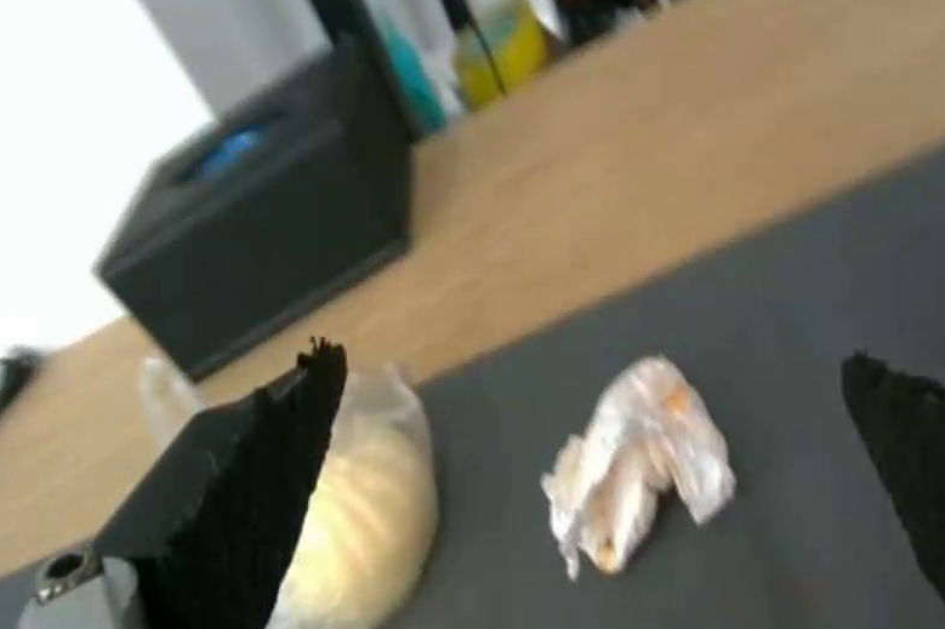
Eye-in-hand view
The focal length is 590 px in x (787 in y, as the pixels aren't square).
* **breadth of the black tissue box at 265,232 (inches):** 6
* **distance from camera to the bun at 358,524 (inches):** 10
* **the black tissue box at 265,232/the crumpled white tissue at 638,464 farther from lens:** black tissue box
